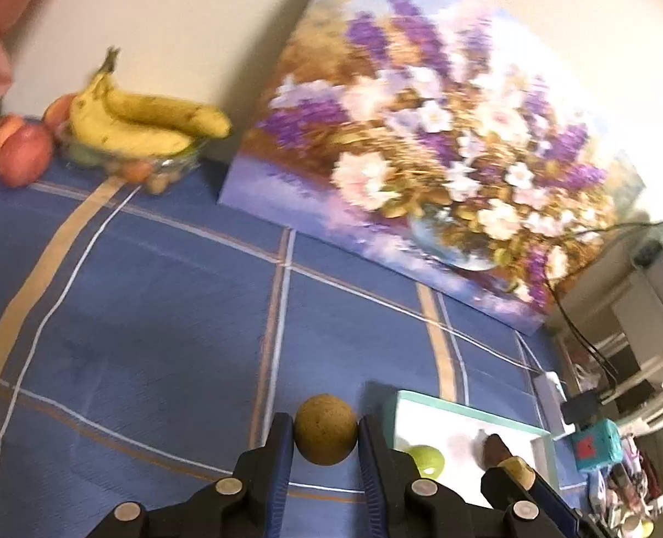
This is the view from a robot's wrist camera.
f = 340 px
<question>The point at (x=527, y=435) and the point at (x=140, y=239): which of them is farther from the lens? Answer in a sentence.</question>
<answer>That's the point at (x=527, y=435).</answer>
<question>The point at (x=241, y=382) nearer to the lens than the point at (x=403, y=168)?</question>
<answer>Yes</answer>
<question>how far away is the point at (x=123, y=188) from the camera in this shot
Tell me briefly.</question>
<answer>Depth: 13.4in.</answer>
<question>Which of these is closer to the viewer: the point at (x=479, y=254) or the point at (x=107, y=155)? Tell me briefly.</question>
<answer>Closer: the point at (x=107, y=155)</answer>
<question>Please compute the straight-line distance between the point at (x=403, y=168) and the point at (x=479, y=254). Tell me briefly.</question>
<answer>Estimated: 7.0in.</answer>
